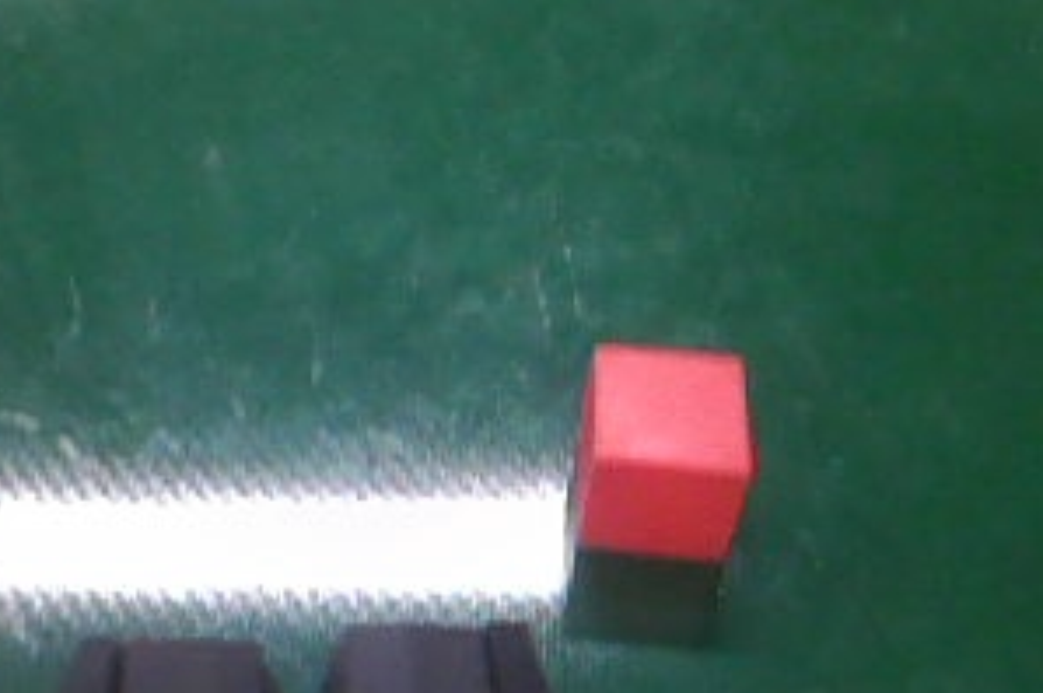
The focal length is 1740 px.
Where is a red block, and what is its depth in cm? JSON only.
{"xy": [663, 474], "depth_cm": 38.0}
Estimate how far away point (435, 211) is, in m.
0.49
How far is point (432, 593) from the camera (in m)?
0.39
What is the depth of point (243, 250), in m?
0.47
